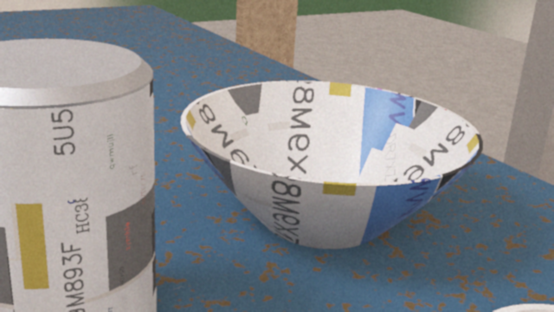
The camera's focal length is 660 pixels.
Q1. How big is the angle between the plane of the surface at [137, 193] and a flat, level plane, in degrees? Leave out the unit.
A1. 90

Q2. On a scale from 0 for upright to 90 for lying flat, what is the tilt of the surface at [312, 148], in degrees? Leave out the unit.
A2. 40

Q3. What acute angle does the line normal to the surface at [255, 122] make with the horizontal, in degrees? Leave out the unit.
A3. 37

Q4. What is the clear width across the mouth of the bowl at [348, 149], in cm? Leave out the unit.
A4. 15.3

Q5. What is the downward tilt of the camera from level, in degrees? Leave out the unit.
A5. 22

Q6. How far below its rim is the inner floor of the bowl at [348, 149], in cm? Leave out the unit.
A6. 5.4

